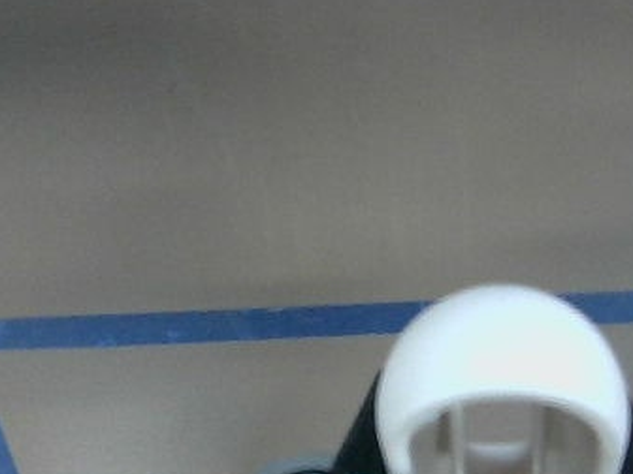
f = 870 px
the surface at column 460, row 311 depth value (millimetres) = 132
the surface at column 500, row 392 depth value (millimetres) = 124
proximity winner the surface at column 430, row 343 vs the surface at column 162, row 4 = surface at column 430, row 343
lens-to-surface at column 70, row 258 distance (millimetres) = 222
